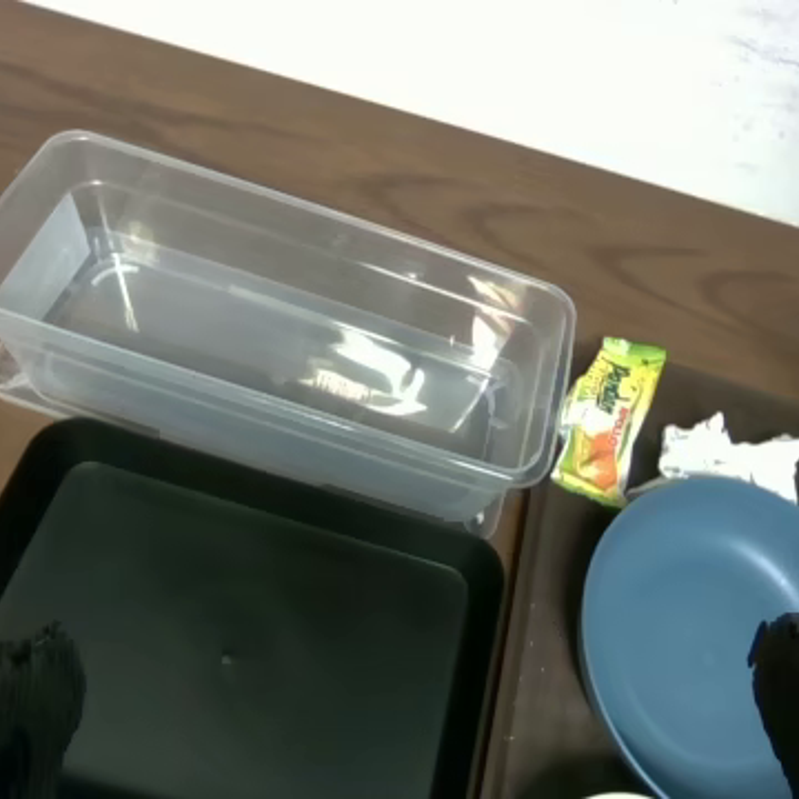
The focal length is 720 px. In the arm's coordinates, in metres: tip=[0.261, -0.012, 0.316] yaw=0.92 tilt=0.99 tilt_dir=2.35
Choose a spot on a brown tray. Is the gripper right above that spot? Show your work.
Brown tray: at (553, 762)
Spot straight below the gripper: (272, 768)
Offset right in the picture ≈ 0.151 m
Offset up in the picture ≈ 0.006 m
Picture right, in the arm's axes = (cos(yaw), sin(yaw)) = (cos(0.92), sin(0.92)) = (0.606, 0.796)
Picture up, in the arm's axes = (-sin(yaw), cos(yaw)) = (-0.796, 0.606)
Move = offset right × picture right + offset up × picture up = 0.151 × (0.606, 0.796) + 0.006 × (-0.796, 0.606) = (0.087, 0.124) m
Target = tip + move = (0.261, -0.012) + (0.087, 0.124) = (0.348, 0.112) m
Distance to move = √(0.087² + 0.124²) = 0.151 m
Lined up (within 0.02 m)? 0.151 ≥ 0.02, so no
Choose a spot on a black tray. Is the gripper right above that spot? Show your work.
Black tray: at (278, 611)
Spot straight below the gripper: (272, 768)
Offset right in the picture ≈ -0.005 m
Offset up in the picture ≈ 0.079 m
Picture right, in the arm's axes = (cos(yaw), sin(yaw)) = (cos(0.92), sin(0.92)) = (0.606, 0.796)
Picture up, in the arm's axes = (-sin(yaw), cos(yaw)) = (-0.796, 0.606)
Move = offset right × picture right + offset up × picture up = -0.005 × (0.606, 0.796) + 0.079 × (-0.796, 0.606) = (-0.066, 0.044) m
Target = tip + move = (0.261, -0.012) + (-0.066, 0.044) = (0.195, 0.032) m
Distance to move = √((-0.066)² + 0.044²) = 0.079 m
Lined up (within 0.02 m)? 0.079 ≥ 0.02, so no
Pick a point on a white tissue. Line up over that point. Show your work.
White tissue: at (698, 451)
Spot straight below the gripper: (272, 768)
Offset right in the picture ≈ 0.261 m
Offset up in the picture ≈ 0.195 m
Picture right, in the arm's axes = (cos(yaw), sin(yaw)) = (cos(0.92), sin(0.92)) = (0.606, 0.796)
Picture up, in the arm's axes = (-sin(yaw), cos(yaw)) = (-0.796, 0.606)
Move = offset right × picture right + offset up × picture up = 0.261 × (0.606, 0.796) + 0.195 × (-0.796, 0.606) = (0.003, 0.326) m
Target = tip + move = (0.261, -0.012) + (0.003, 0.326) = (0.264, 0.314) m
Distance to move = √(0.003² + 0.326²) = 0.326 m
Lined up before the move (within 0.02 m)? 0.326 ≥ 0.02, so no
